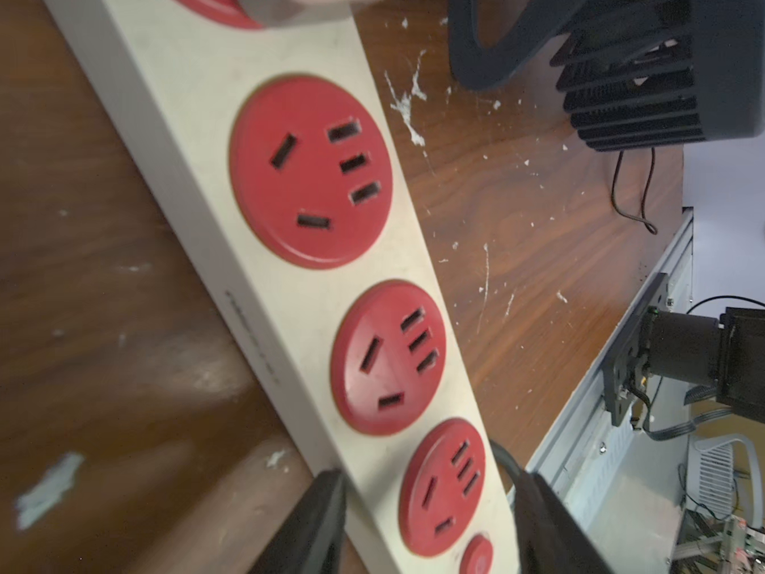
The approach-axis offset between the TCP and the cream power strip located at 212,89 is 0.012 m.
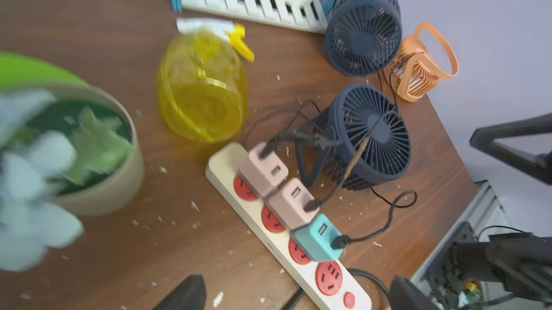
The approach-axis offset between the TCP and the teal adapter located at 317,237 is 0.094 m.
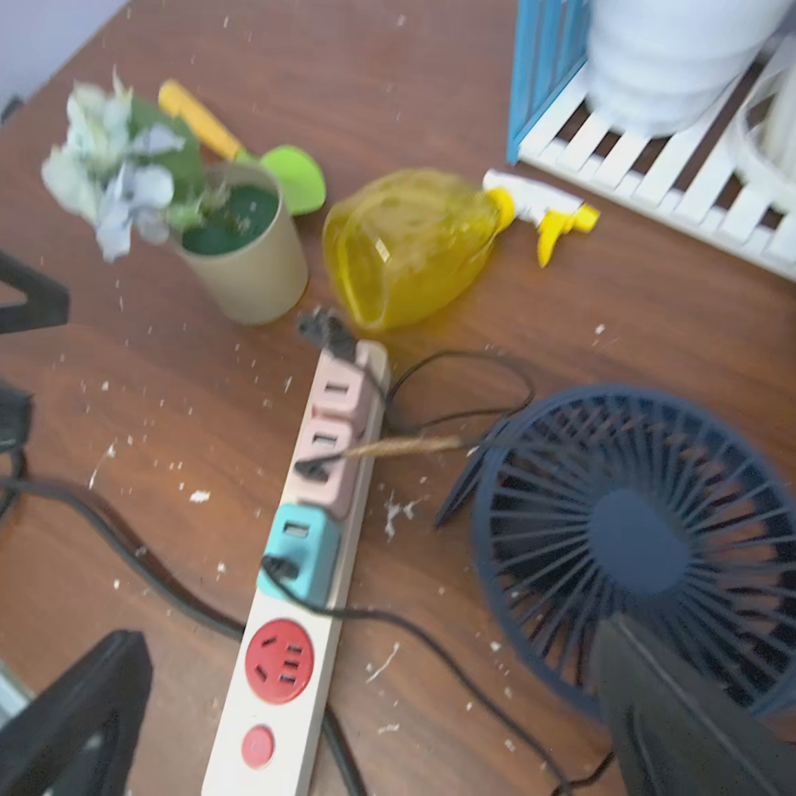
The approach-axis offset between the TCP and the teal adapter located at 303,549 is 0.097 m.
